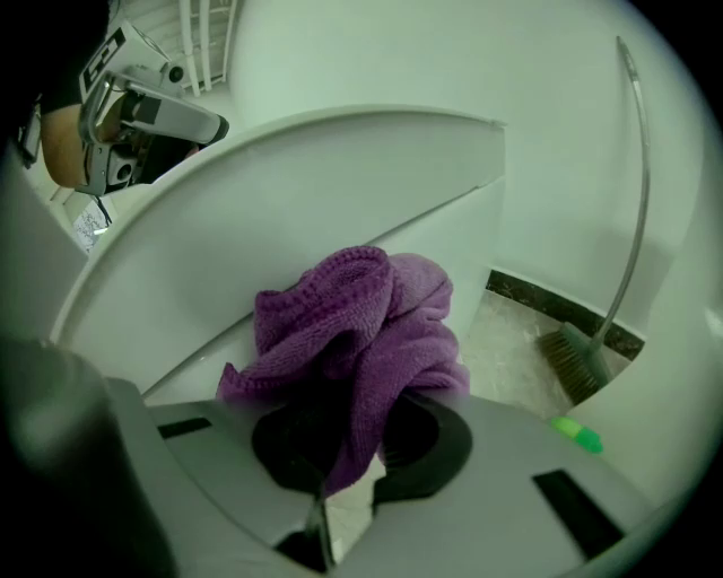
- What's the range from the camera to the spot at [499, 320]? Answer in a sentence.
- The spot at [499, 320] has a depth from the camera of 46.3 centimeters.
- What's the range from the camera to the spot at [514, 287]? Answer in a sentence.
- The spot at [514, 287] has a depth from the camera of 46.6 centimeters.
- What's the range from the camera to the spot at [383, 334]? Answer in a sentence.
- The spot at [383, 334] has a depth from the camera of 9.5 centimeters.
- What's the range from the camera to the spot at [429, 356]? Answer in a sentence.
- The spot at [429, 356] has a depth from the camera of 8.9 centimeters.
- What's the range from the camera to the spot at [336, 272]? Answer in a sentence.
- The spot at [336, 272] has a depth from the camera of 9.1 centimeters.
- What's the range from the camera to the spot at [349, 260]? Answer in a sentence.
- The spot at [349, 260] has a depth from the camera of 9.2 centimeters.
